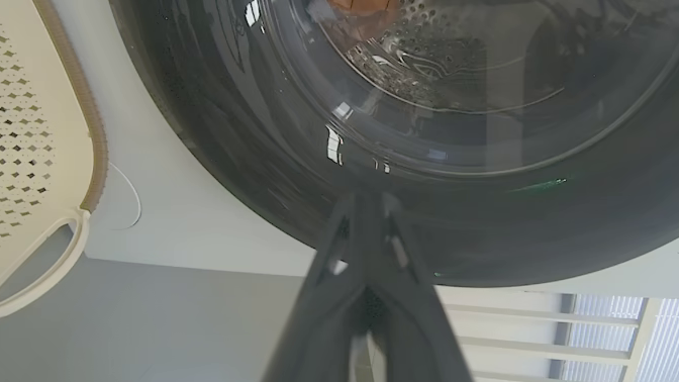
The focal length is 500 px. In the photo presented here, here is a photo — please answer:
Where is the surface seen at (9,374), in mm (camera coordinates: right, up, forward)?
(-319, -177, 523)

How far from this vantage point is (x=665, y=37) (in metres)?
0.282

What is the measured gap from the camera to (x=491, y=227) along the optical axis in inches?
15.08

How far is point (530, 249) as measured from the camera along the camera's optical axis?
38.1 centimetres

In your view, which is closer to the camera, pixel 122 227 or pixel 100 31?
pixel 100 31

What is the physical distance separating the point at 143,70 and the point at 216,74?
54mm

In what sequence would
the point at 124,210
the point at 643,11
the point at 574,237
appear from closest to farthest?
the point at 643,11 < the point at 574,237 < the point at 124,210

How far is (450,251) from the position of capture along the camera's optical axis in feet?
1.306

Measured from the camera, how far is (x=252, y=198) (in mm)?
414

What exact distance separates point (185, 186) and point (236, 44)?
181 millimetres

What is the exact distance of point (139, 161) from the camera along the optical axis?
0.474m

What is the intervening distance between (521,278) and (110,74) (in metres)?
0.375

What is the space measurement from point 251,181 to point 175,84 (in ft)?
0.312

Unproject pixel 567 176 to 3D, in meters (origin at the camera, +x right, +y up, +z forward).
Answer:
(0.172, 0.010, 0.357)

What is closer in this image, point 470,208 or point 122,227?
point 470,208

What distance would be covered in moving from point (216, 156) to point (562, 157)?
0.264 m

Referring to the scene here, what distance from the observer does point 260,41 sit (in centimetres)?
35.2

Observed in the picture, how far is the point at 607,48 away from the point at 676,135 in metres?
0.075

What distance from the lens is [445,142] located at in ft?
1.327

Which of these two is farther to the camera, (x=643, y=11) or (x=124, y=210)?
(x=124, y=210)

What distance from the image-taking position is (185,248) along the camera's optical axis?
0.542 m

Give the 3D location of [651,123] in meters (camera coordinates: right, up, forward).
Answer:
(0.214, 0.044, 0.313)

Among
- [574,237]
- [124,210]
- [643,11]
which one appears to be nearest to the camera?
[643,11]
